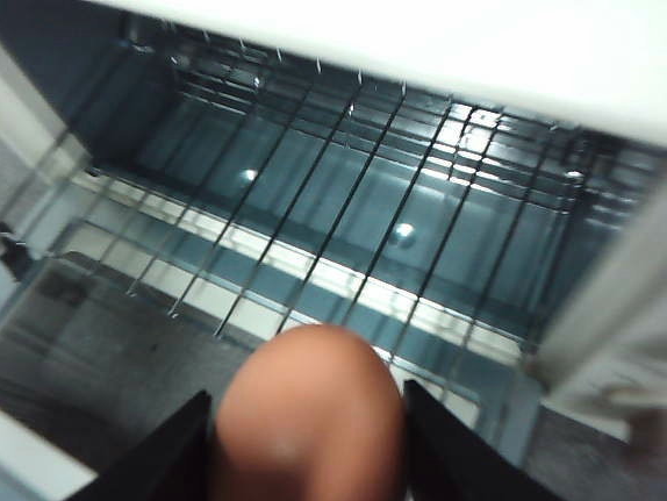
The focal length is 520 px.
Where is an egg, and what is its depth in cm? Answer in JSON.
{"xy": [307, 481], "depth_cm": 9.2}
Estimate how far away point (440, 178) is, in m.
0.305
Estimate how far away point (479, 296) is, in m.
0.270
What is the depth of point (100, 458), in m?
0.281
